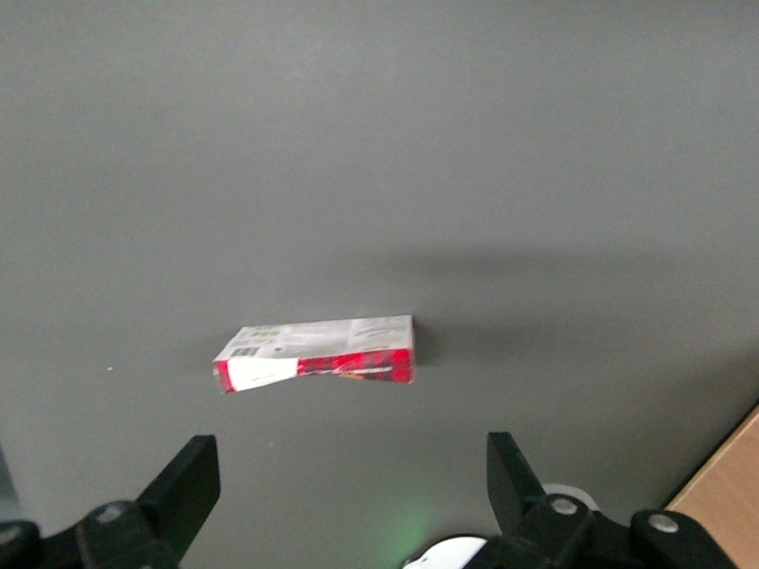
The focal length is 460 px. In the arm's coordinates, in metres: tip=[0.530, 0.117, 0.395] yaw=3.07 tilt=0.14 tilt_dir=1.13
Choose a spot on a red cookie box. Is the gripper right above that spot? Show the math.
Red cookie box: pixel (316, 353)
Going straight down, the gripper lands at: (387, 237)
Error right in the image ≈ -0.073 m
Error up in the image ≈ -0.110 m
Image right, in the arm's axes = (cos(yaw), sin(yaw)) = (cos(3.07), sin(3.07)) = (-0.997, 0.072)
Image up, in the arm's axes = (-sin(yaw), cos(yaw)) = (-0.072, -0.997)
Move = error right × image right + error up × image up = -0.073 × (-0.997, 0.072) + (-0.110) × (-0.072, -0.997) = (0.081, 0.104) m
New position = tip + move = (0.530, 0.117) + (0.081, 0.104) = (0.611, 0.221) m
Distance to move = √(0.081² + 0.104²) = 0.132 m
Lined up (within 0.02 m)? 0.132 ≥ 0.02, so no
